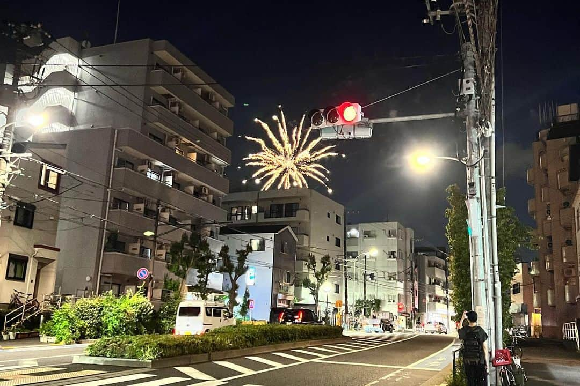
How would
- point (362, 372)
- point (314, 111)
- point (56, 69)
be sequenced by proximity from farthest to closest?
1. point (56, 69)
2. point (362, 372)
3. point (314, 111)

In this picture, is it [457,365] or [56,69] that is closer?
[457,365]

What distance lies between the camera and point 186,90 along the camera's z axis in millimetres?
46781

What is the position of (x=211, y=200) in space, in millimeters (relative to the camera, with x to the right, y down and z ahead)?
(-7664, 764, 50375)

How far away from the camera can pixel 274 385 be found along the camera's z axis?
12703 millimetres

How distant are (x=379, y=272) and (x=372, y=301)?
6.26 metres

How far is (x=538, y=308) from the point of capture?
57.0 meters

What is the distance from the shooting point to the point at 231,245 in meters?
57.9

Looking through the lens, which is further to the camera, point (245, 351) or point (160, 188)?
point (160, 188)

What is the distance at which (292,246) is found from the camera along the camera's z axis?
58.8 metres

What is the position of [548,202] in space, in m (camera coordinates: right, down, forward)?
(25.55, 0.98, 50.75)

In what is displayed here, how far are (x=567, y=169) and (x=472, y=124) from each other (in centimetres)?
4179

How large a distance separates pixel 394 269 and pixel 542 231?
28383mm

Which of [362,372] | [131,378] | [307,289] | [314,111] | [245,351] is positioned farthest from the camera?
[307,289]

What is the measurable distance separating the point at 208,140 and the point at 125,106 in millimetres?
9762

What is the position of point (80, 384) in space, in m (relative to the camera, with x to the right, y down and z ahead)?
(-4.67, 4.29, 11.48)

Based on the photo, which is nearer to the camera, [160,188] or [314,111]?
[314,111]

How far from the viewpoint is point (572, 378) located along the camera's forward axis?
15.5 m

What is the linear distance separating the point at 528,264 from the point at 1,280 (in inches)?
2140

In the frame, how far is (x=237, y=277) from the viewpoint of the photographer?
43.8m

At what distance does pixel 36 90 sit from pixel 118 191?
9.40 m

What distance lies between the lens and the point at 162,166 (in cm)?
4338

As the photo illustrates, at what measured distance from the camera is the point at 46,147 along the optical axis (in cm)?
3866
